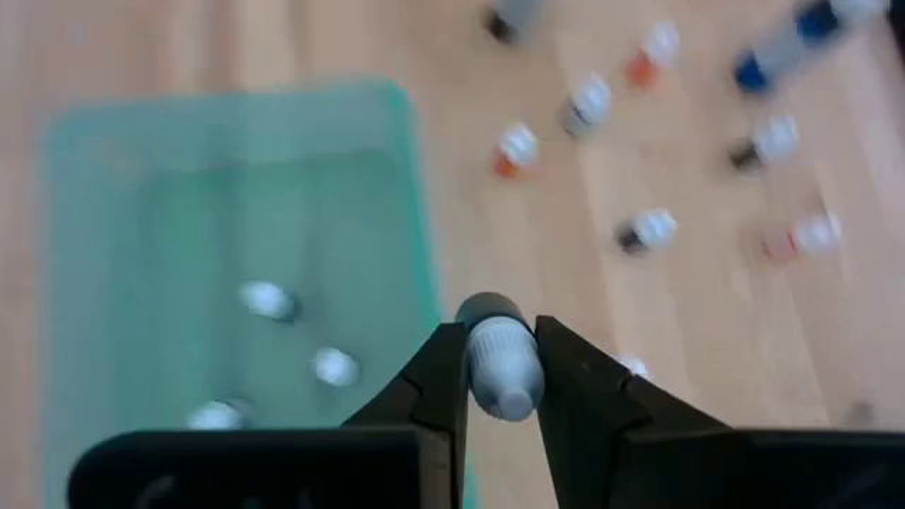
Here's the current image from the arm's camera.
The small white-capped bottle located at (648,232) has a width of 1 inch.
